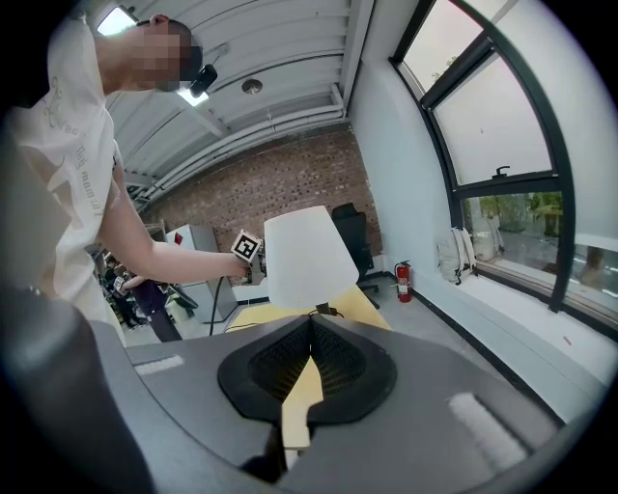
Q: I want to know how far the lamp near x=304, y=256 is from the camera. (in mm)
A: About 255 millimetres.
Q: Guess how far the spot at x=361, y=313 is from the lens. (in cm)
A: About 46.0 centimetres.
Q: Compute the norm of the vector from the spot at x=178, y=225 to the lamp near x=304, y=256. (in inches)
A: About 128.2 inches.
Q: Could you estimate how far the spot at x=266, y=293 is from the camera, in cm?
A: About 232.7 centimetres.
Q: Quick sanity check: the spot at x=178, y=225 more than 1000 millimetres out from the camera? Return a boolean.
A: True
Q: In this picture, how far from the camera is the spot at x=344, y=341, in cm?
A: About 6.9 centimetres.
